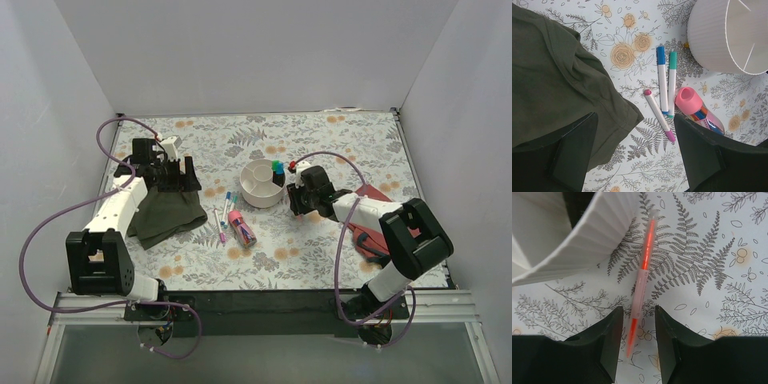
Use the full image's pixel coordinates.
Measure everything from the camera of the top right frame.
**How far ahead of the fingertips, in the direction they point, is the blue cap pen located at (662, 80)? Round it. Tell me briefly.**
Around 12 cm forward.

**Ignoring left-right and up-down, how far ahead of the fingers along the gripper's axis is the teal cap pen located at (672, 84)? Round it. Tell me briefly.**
12 cm.

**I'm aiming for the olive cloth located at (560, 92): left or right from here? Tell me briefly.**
Hmm, left.

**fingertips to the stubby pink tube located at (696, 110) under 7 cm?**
no

